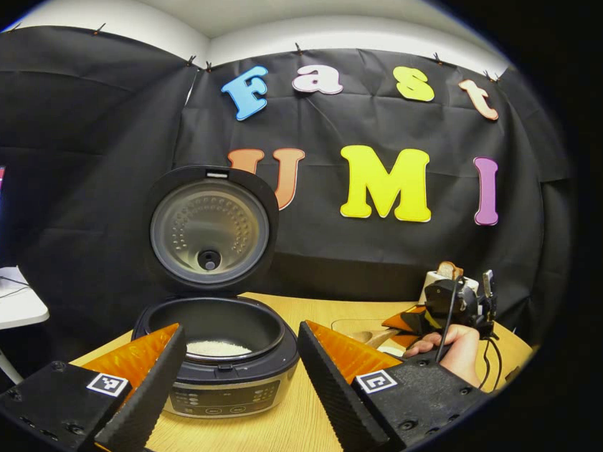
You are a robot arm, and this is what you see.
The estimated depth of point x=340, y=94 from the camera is 761 millimetres.
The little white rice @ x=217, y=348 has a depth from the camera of 307 millimetres.
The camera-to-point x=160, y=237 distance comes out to 289 millimetres.
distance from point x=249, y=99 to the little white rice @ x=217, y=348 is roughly 1025 millimetres
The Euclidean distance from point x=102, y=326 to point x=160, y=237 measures 783 millimetres.
